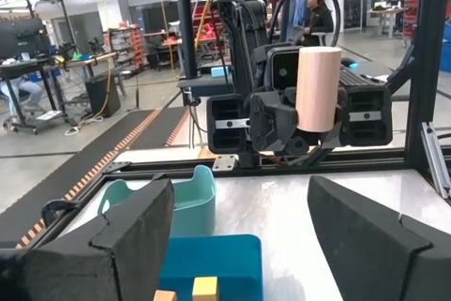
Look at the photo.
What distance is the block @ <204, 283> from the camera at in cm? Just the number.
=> 40
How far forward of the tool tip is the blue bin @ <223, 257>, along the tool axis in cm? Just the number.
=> 26
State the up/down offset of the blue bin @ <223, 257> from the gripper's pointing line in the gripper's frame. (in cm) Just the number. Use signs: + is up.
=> -26
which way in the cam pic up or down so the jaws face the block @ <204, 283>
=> down
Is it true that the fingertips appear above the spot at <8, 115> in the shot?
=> no
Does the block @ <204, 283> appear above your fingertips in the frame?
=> no
